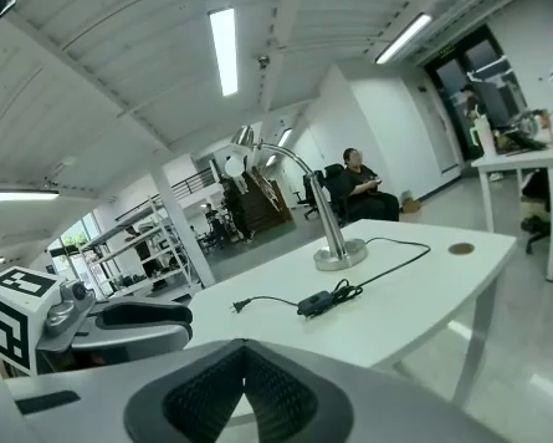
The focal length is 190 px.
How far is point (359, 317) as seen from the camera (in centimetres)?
27.1

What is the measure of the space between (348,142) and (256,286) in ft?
12.627

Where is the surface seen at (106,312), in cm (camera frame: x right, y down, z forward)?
(-17.0, 8.8, 12.7)

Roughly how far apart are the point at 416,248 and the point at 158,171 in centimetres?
403.1

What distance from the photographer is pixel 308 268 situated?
55.3 cm

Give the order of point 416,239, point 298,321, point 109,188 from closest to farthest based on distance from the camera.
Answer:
point 298,321, point 416,239, point 109,188

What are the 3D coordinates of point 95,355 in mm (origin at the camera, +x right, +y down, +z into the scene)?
(-137, 99, 79)

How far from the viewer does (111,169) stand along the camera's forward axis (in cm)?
274.8

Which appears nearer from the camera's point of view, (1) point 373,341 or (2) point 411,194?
(1) point 373,341

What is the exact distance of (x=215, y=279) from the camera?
3.742 metres

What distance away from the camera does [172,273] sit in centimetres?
291.1

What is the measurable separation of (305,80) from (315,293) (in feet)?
13.257

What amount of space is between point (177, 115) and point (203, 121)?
2.148 ft

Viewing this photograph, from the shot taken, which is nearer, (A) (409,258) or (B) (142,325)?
(B) (142,325)

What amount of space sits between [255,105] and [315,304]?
407.5cm

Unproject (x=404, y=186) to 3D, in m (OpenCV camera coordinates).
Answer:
(2.242, -0.666, 3.080)

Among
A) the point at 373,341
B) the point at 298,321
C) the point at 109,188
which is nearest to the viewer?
the point at 373,341

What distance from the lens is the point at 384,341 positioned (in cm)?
20.6

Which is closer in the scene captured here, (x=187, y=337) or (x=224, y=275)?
(x=187, y=337)

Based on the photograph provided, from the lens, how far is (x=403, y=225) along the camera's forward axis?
554 mm

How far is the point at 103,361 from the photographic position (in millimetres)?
82

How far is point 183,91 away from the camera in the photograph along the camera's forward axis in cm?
218.1

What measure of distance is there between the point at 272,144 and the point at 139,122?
105.37 inches
